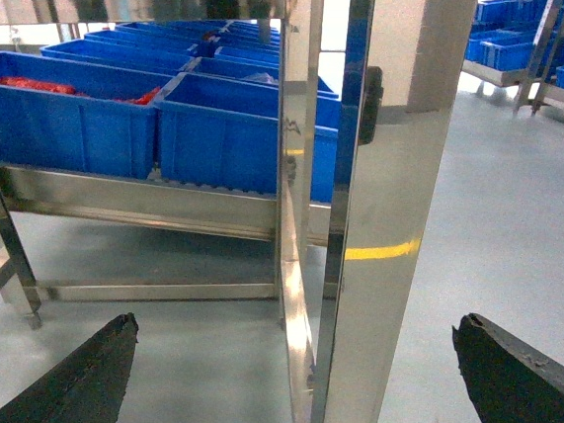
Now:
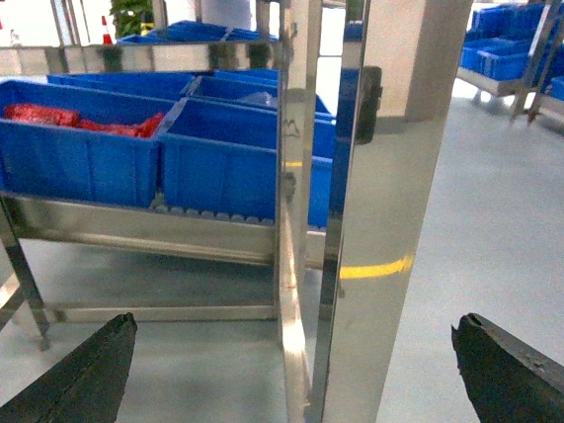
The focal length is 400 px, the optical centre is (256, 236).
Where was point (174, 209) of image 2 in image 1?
[172, 182]
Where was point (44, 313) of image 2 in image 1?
[37, 291]
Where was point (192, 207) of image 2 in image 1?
[190, 180]
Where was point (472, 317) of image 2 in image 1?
on the gripper
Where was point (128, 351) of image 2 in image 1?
on the gripper
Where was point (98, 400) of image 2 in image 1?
on the gripper
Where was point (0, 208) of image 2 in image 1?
out of view
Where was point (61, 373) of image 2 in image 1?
on the gripper
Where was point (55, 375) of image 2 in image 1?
on the gripper
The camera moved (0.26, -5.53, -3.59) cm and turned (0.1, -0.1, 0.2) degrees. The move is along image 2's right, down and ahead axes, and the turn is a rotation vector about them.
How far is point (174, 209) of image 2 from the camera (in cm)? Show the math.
In image 1: (172, 182)
Lens distortion: small
With the camera's turn undone = (172, 182) rotated by (-0.1, 0.1, -0.2) degrees = (173, 183)
Disparity in y = 183 − 209 = -26 px
Pixels from centre = 183 − 236 = -53 px
Depth = (focal length × move down − pixels from centre × move ahead) ÷ disparity = (400 × (-5.53) − (-53) × (-3.59)) ÷ (-26) = (-2212 − 190.27) ÷ (-26) = -2402.27 ÷ (-26) = 92.4 cm
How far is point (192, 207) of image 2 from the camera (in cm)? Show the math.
In image 1: (190, 180)
Lens distortion: small
With the camera's turn undone = (190, 180) rotated by (-0.1, 0.1, -0.2) degrees = (191, 181)
Disparity in y = 181 − 207 = -26 px
Pixels from centre = 181 − 236 = -55 px
Depth = (focal length × move down − pixels from centre × move ahead) ÷ disparity = (400 × (-5.53) − (-55) × (-3.59)) ÷ (-26) = (-2212 − 197.45) ÷ (-26) = -2409.45 ÷ (-26) = 92.7 cm
